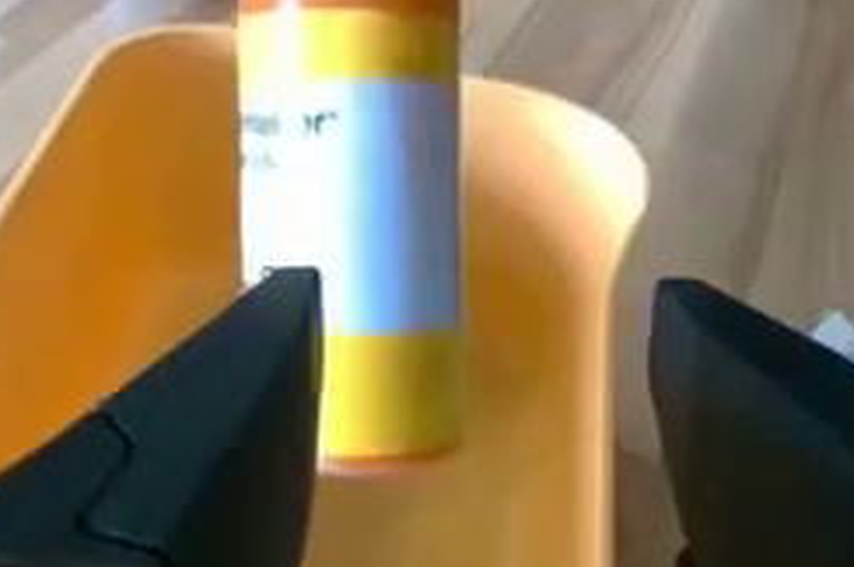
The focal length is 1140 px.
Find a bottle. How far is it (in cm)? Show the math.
Pixel: (344, 197)
Edges: (239, 159), (460, 159)
Span in pixels = 460 − 239 = 221 px
Real span ≈ 3.2 cm
Distance = focal length × real span ÷ span in pixels = 1140 × 3.2 ÷ 221 = 16.5 cm
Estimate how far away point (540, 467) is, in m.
0.302
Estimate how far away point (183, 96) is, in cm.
30.4
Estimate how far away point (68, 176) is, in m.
0.269
